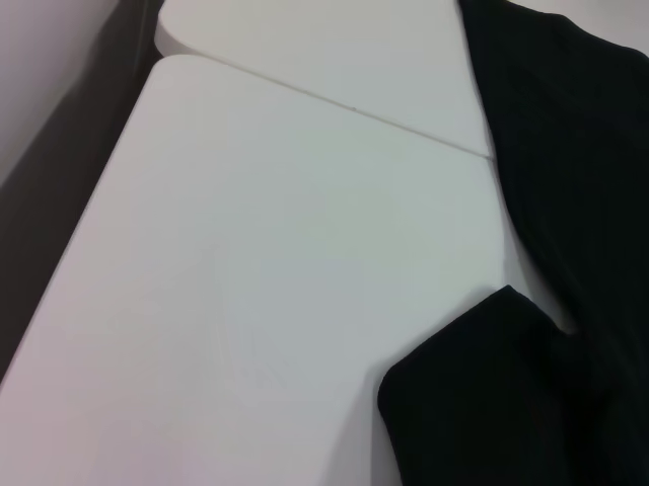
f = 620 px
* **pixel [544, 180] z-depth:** 424 millimetres
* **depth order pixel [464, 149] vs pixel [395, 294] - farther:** Pixel [464, 149]
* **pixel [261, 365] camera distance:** 250 millimetres
